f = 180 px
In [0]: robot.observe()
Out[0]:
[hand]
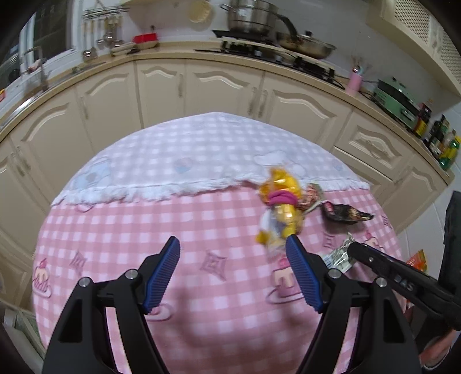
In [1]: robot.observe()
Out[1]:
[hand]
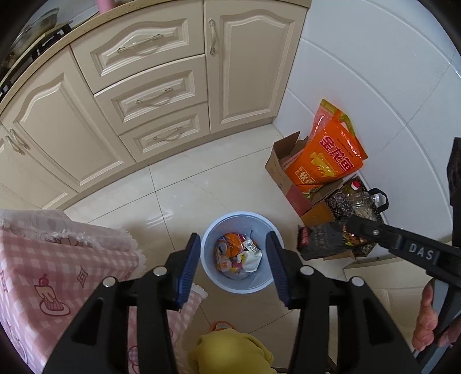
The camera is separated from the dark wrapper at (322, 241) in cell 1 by 139 millimeters.
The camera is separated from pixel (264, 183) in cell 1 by 875 millimeters.
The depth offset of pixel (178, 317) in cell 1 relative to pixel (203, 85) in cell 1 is -359 millimeters.
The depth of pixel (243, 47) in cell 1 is 488 millimeters.
